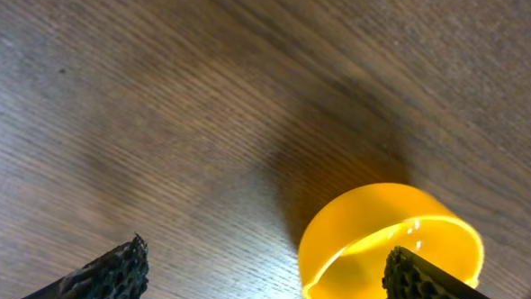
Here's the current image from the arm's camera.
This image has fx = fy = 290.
lateral/vertical alignment correction for the yellow scoop located at (385, 215)
In centimeters, please.
right 3.6 centimeters, up 1.7 centimeters
